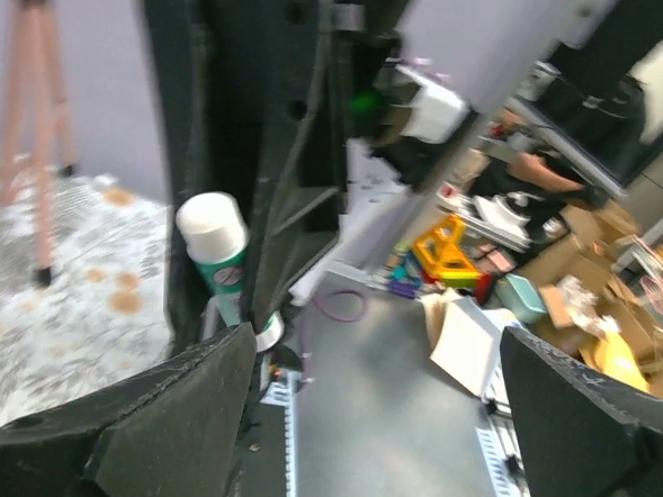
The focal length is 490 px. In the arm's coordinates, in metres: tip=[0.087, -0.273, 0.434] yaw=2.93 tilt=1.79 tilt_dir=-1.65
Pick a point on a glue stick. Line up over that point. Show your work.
Glue stick: pixel (208, 218)
Going straight down, the gripper lands: below the image
Error right in the image ≈ -0.058 m
Error up in the image ≈ 0.019 m
Image right, in the arm's axes = (cos(yaw), sin(yaw)) = (cos(2.93), sin(2.93)) = (-0.978, 0.210)
Image up, in the arm's axes = (-sin(yaw), cos(yaw)) = (-0.210, -0.978)
Move = error right × image right + error up × image up = -0.058 × (-0.978, 0.210) + 0.019 × (-0.210, -0.978) = (0.053, -0.031) m
Target = tip + move = (0.087, -0.273) + (0.053, -0.031) = (0.140, -0.304) m
Distance to move = √(0.053² + (-0.031)²) = 0.061 m
Lined up before moving (within 0.02 m)? 0.061 ≥ 0.02, so no
